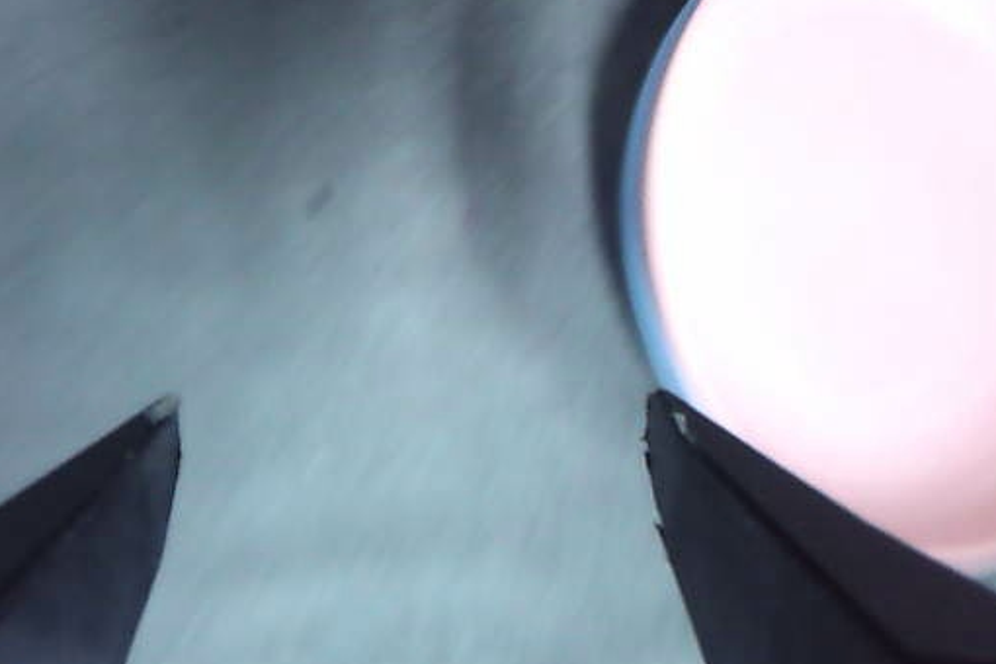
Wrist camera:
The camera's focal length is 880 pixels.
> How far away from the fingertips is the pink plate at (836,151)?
About 21.2 centimetres.
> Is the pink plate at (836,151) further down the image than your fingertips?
No.
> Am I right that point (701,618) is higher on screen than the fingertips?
No.
